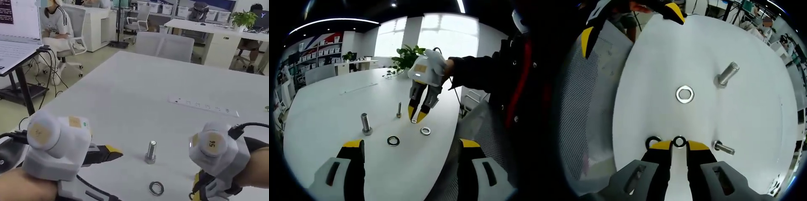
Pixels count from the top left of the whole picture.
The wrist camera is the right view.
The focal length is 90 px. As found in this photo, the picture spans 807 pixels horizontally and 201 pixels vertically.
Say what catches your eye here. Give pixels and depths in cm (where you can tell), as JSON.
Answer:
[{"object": "mesh chair", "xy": [579, 125]}, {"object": "small washer", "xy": [679, 140], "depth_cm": 13.1}]

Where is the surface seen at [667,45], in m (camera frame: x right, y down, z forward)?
(-0.022, -0.154, 0.207)

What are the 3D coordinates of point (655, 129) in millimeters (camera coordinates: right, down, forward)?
(-38, 50, 155)

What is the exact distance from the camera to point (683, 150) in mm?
145

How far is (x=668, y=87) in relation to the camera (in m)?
0.175

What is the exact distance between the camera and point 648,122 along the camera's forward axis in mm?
158

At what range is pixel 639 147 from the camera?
146 millimetres

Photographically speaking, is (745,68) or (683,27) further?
(683,27)

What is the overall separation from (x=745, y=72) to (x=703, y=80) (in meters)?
0.148

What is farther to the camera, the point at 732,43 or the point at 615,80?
the point at 732,43

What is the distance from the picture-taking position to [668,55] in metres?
0.197

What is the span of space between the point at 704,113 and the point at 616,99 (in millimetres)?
189

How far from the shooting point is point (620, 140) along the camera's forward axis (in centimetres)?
14.8

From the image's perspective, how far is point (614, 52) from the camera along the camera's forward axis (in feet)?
0.542

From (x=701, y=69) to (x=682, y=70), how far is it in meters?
0.044

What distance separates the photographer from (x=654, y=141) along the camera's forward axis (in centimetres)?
14.8

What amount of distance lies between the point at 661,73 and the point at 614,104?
0.128 meters

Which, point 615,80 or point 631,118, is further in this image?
point 615,80
